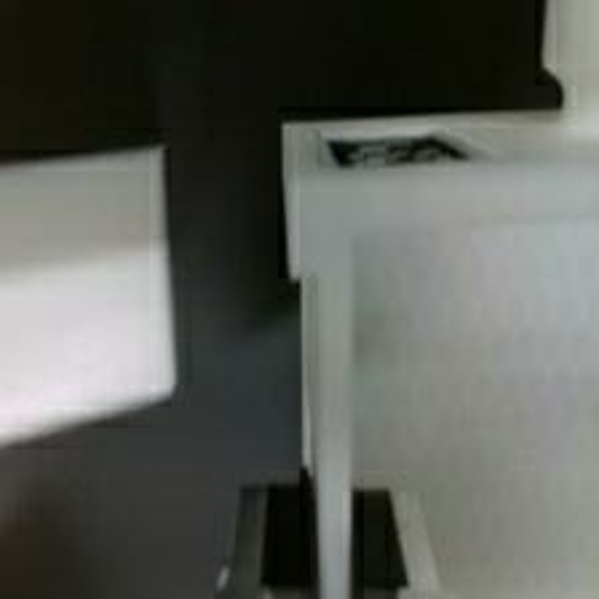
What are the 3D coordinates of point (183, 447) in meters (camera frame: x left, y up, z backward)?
(0.041, -0.029, -0.144)

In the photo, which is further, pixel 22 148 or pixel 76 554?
pixel 76 554

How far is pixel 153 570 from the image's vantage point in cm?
15.6

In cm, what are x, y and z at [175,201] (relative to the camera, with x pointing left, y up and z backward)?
(3.6, 1.5, -11.9)

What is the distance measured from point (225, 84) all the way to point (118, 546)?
3.87 inches

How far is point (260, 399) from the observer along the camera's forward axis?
0.149 m

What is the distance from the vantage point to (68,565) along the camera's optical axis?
0.471 ft

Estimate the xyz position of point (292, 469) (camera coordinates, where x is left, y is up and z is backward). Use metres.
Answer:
(0.004, -0.038, -0.162)

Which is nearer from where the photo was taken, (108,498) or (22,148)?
(22,148)

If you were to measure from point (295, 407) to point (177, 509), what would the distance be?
0.047 meters

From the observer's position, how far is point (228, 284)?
13.2 centimetres

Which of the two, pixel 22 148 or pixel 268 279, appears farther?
pixel 268 279

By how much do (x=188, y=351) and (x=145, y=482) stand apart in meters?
0.032

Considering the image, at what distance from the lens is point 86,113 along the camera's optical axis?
0.350ft

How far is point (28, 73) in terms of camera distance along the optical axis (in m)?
0.101

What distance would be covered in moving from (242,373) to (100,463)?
48 mm

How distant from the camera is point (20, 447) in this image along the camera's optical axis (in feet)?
0.414

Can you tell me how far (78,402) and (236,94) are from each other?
0.071 metres

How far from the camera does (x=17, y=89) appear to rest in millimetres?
101

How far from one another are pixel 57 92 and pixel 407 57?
9.5 centimetres

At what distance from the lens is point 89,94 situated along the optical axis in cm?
10.6
